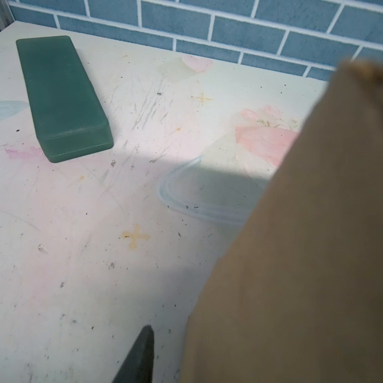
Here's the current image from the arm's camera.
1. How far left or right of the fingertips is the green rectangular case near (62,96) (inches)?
Left: 5.2in
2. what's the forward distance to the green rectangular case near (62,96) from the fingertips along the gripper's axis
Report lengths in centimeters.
20.4cm
